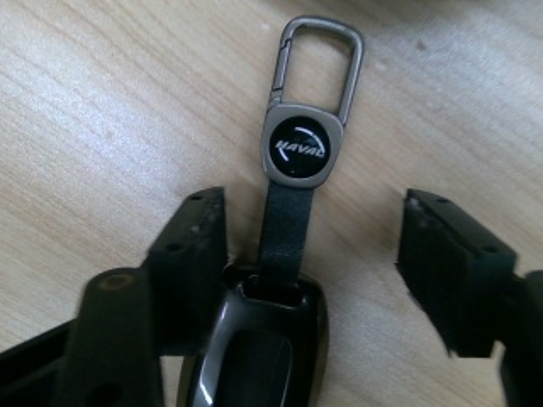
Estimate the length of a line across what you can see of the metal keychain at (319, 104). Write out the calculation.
True size ≈ 2.1 cm
Edges: (271, 95), (347, 110)
Apparent size = √((347 - 271)² + (110 - 95)²) = 77 px
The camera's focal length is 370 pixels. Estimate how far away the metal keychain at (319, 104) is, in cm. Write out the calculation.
Distance from the camera = focal length × true size / apparent size = 370 × 2.1 / 77 = 10.1 cm
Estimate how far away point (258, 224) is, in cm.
10.9
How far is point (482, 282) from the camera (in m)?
0.067
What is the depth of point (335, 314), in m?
0.116
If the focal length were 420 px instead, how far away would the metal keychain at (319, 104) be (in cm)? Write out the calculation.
Distance from the camera = focal length × true size / apparent size = 420 × 2.1 / 77 = 11.5 cm
